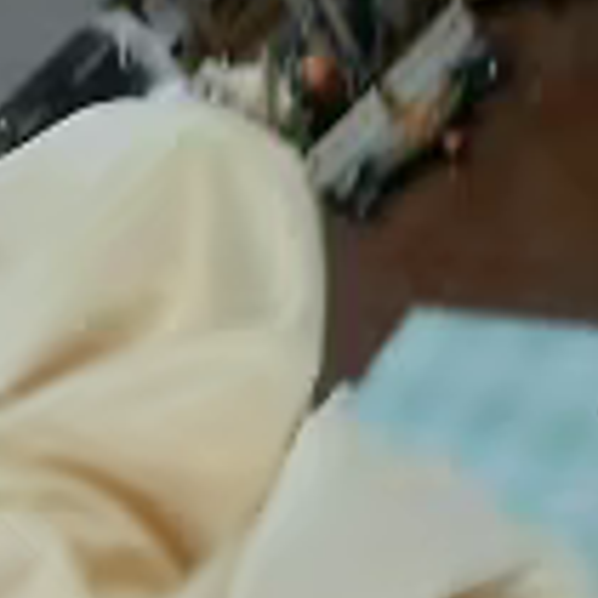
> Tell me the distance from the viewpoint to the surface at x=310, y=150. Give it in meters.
approx. 2.09 m
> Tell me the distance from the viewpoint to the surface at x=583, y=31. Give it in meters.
approx. 1.89 m
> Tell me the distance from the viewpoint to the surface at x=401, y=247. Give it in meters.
approx. 1.81 m
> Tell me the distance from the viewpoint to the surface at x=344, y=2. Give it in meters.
approx. 2.17 m
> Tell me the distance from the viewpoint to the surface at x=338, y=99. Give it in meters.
approx. 2.11 m
